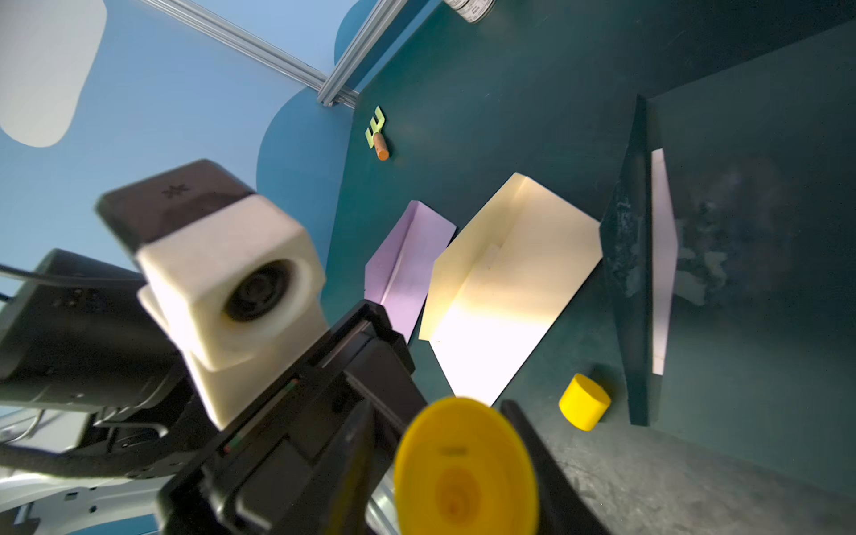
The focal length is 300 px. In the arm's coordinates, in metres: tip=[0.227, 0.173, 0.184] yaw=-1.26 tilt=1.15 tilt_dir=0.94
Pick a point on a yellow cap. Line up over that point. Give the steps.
Yellow cap: at (584, 404)
Spot straight below the gripper: (655, 400)
Error right in the picture ≈ -0.036 m
Error up in the picture ≈ -0.004 m
Picture right, in the arm's axes = (cos(yaw), sin(yaw)) = (cos(-1.26), sin(-1.26)) = (0.306, -0.952)
Picture up, in the arm's axes = (-sin(yaw), cos(yaw)) = (0.952, 0.306)
Move = error right × picture right + error up × picture up = -0.036 × (0.306, -0.952) + (-0.004) × (0.952, 0.306) = (-0.015, 0.033) m
Goal = tip + move = (0.227, 0.173) + (-0.015, 0.033) = (0.212, 0.206) m
Length of the move = √((-0.015)² + 0.033²) = 0.036 m
Already lined up (within 0.02 m)? 0.036 ≥ 0.02, so no
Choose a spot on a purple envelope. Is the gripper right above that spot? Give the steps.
Purple envelope: at (399, 266)
Spot straight below the gripper: (655, 400)
Error right in the picture ≈ -0.310 m
Error up in the picture ≈ 0.165 m
Picture right, in the arm's axes = (cos(yaw), sin(yaw)) = (cos(-1.26), sin(-1.26)) = (0.306, -0.952)
Picture up, in the arm's axes = (-sin(yaw), cos(yaw)) = (0.952, 0.306)
Move = error right × picture right + error up × picture up = -0.310 × (0.306, -0.952) + 0.165 × (0.952, 0.306) = (0.062, 0.346) m
Goal = tip + move = (0.227, 0.173) + (0.062, 0.346) = (0.289, 0.519) m
Length of the move = √(0.062² + 0.346²) = 0.352 m
Lined up (within 0.02 m)? 0.352 ≥ 0.02, so no
